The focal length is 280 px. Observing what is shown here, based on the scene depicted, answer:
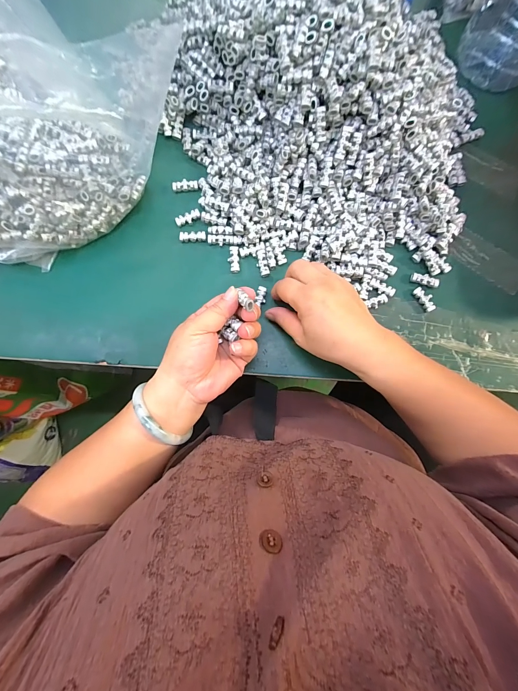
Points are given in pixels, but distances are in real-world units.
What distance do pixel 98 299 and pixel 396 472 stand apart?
34.5 centimetres

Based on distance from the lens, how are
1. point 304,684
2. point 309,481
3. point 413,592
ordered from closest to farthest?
point 304,684 → point 413,592 → point 309,481

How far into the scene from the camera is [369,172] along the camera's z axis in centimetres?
31.3

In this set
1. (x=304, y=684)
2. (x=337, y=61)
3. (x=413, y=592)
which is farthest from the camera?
(x=337, y=61)

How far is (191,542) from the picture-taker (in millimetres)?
167

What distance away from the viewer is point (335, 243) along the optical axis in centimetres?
31.5

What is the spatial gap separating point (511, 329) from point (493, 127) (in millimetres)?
254

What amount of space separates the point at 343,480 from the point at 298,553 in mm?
58

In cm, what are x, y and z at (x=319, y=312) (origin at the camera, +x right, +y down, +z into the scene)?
(5.4, -2.9, 25.2)

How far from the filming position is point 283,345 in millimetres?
318

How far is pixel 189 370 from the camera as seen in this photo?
24.3 cm

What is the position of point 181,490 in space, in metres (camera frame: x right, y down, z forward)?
(-0.055, 0.103, 0.200)

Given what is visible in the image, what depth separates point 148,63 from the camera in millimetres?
350

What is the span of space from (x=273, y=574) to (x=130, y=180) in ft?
1.291

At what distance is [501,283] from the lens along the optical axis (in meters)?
0.334

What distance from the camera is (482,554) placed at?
0.164m

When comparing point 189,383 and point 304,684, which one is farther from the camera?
point 189,383

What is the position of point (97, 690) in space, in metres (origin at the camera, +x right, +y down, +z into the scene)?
(-0.069, 0.147, 0.121)

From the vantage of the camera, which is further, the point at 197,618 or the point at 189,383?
the point at 189,383

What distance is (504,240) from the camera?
0.339 m

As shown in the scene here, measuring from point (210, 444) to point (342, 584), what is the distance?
131 millimetres

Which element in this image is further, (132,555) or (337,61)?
(337,61)

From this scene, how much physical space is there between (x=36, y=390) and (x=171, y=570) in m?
0.743
